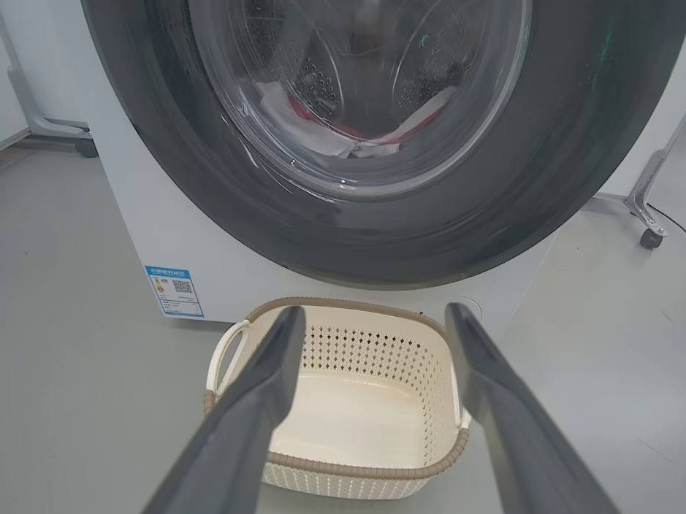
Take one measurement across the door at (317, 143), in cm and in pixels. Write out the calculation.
True span ~ 41.1 cm
Opposite edges: (145, 143), (633, 143)
Span in the image = 633 - 145 = 488 px
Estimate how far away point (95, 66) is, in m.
0.327
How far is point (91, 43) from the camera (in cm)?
31.7
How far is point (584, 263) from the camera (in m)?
0.844
